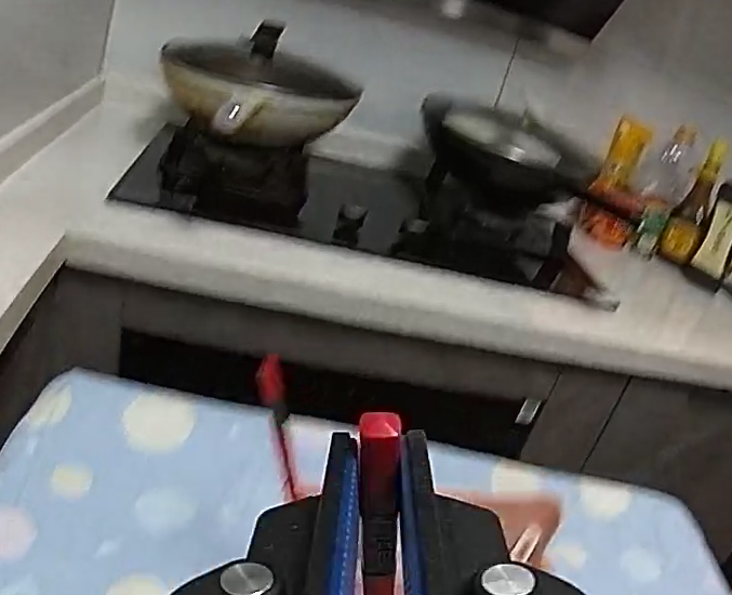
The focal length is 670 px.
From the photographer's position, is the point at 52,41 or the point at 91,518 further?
the point at 52,41

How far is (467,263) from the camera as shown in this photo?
0.965m

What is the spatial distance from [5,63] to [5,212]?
195 mm

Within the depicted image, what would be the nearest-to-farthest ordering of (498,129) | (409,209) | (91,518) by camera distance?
1. (91,518)
2. (498,129)
3. (409,209)

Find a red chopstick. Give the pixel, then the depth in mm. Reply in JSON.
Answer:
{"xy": [378, 472], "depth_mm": 117}

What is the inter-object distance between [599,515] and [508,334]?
0.944ft

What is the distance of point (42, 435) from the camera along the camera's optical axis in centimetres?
51.6

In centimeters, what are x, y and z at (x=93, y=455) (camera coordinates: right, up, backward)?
(-22.9, -13.4, -51.5)

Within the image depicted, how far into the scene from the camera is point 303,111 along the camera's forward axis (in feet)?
2.986

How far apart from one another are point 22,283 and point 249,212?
0.369 meters

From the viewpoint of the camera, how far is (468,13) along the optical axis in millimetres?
1160

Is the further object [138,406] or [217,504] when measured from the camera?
[138,406]

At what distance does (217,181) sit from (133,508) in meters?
0.592

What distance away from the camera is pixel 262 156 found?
102.5cm

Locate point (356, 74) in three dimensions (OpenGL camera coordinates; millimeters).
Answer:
(-20, 437, -1255)

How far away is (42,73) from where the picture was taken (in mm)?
865

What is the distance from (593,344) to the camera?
0.873 metres

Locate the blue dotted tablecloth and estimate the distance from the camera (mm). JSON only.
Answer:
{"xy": [160, 515], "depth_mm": 485}

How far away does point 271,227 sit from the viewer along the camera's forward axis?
2.915ft
